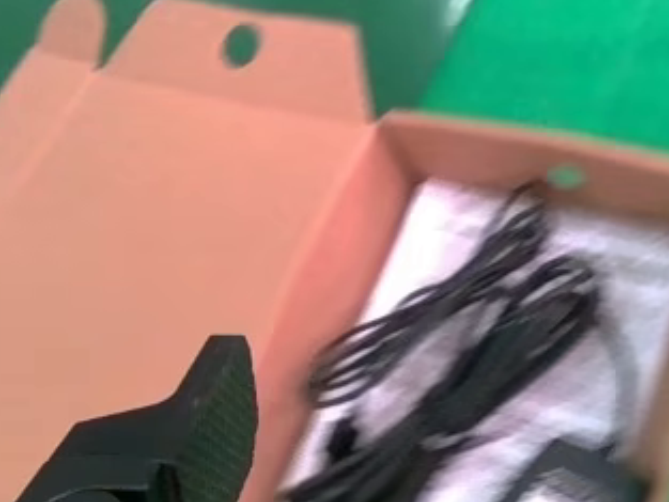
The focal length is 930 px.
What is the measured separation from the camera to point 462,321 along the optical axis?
15.89 inches

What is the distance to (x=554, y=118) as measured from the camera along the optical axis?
0.451m

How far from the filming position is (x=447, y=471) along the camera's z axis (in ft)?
1.253

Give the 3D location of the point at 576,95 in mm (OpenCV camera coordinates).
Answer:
(120, -77, 453)

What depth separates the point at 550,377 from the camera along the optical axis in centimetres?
38.8

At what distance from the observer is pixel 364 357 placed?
40.9 centimetres

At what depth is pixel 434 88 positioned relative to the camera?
488 millimetres

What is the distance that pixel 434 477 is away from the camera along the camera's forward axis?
382mm

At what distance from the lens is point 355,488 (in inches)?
15.06

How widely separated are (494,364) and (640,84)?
16.3 centimetres

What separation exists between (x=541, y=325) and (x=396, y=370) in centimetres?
6.7

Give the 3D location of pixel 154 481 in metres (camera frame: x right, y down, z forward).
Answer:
(-0.022, 0.029, 0.120)

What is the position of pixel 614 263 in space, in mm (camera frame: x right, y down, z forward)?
(124, 5, 398)

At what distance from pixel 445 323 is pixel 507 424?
0.052 m

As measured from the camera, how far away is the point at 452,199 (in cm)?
44.5
